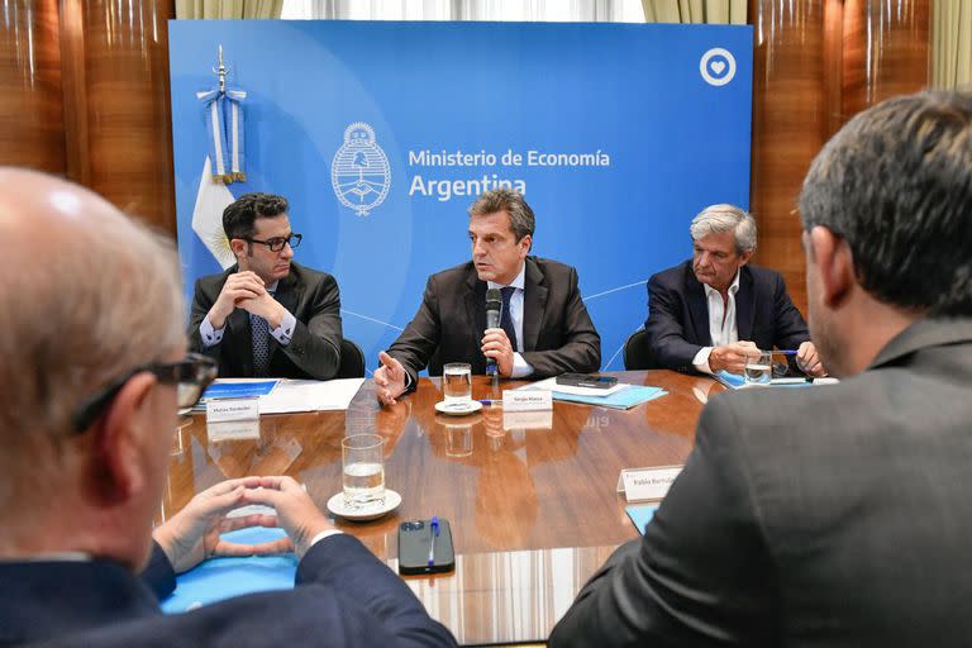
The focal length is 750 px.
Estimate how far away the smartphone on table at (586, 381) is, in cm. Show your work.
Endpoints: (555, 379), (617, 383)
Actual span ≈ 23.0 cm
Span in the image = √((617 − 555)² + (383 − 379)²) = 62 px
Depth = focal length × actual span / span in the image = 750 × 23.0 / 62 = 278.2 cm
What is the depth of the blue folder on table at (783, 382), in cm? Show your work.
Endpoints: (713, 377), (812, 386)
Actual span ≈ 37.3 cm
Span in the image = √((812 − 713)² + (386 − 377)²) = 99 px
Depth = focal length × actual span / span in the image = 750 × 37.3 / 99 = 282.6 cm
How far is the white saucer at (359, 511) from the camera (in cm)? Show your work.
Endpoints: (325, 507), (402, 502)
Actual span ≈ 16.1 cm
Span in the image = √((402 − 325)² + (507 − 502)²) = 77 px
Depth = focal length × actual span / span in the image = 750 × 16.1 / 77 = 156.8 cm
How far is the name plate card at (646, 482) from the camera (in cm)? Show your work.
Endpoints: (619, 475), (681, 470)
Actual span ≈ 13.8 cm
Span in the image = √((681 − 619)² + (475 − 470)²) = 62 px
Depth = focal length × actual span / span in the image = 750 × 13.8 / 62 = 166.9 cm
